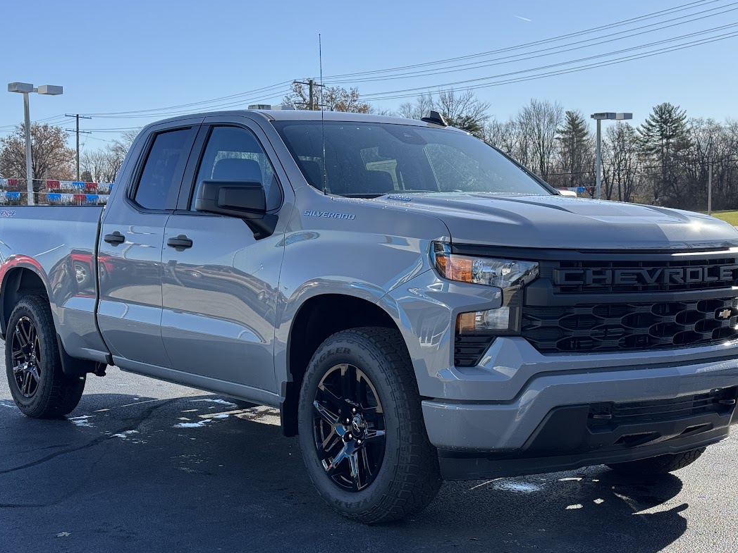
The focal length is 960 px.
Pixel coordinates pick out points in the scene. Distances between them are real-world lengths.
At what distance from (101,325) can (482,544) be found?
3.22m

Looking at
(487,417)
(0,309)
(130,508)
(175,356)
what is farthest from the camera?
(0,309)

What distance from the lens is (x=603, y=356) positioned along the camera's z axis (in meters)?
3.91

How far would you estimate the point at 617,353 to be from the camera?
3952 mm

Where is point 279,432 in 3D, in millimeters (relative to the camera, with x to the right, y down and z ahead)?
(-612, 1070, 6546)

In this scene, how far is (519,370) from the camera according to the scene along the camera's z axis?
377cm

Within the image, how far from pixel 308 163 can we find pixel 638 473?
8.10 feet

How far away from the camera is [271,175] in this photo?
513cm

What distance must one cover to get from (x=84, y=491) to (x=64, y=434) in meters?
1.62

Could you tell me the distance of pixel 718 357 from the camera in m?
4.27

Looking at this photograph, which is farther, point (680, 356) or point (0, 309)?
point (0, 309)

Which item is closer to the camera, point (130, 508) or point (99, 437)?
point (130, 508)

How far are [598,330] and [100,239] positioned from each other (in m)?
3.57

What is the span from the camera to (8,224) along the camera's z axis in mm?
7365

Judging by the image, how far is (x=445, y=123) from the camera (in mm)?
6573

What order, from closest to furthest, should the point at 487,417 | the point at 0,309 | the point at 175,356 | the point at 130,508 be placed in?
the point at 487,417
the point at 130,508
the point at 175,356
the point at 0,309

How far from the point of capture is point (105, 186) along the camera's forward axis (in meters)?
9.37

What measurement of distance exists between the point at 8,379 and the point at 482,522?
14.9 ft

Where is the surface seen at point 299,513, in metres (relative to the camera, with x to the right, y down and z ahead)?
(-0.34, 1.14, 4.61)

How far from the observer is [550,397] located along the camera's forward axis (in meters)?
3.77

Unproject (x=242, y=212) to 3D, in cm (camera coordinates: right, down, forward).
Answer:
(-64, -32, 487)

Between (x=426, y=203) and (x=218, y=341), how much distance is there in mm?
1474
